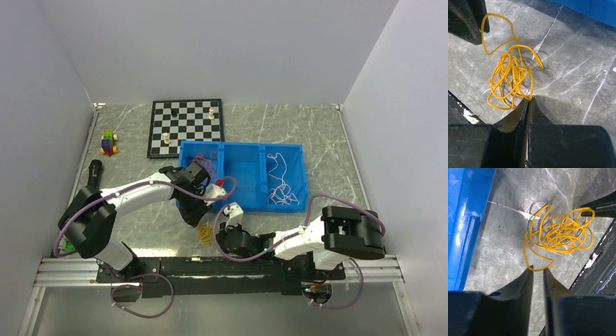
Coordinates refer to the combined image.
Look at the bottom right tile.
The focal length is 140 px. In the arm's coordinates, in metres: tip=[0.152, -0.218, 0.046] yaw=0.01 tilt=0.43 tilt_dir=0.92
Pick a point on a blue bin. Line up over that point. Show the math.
Blue bin: at (467, 220)
Spot straight below the gripper: (531, 251)
Error right in the picture ≈ -0.051 m
Error up in the picture ≈ 0.065 m
Picture right, in the arm's axes = (cos(yaw), sin(yaw)) = (cos(0.01), sin(0.01)) = (1.000, 0.010)
Picture up, in the arm's axes = (-sin(yaw), cos(yaw)) = (-0.010, 1.000)
Move = error right × picture right + error up × picture up = -0.051 × (1.000, 0.010) + 0.065 × (-0.010, 1.000) = (-0.052, 0.064) m
New position = tip + move = (0.152, -0.218) + (-0.052, 0.064) = (0.100, -0.154) m
Length of the move = √((-0.052)² + 0.064²) = 0.082 m
Already lined up (within 0.02 m)? 0.082 ≥ 0.02, so no
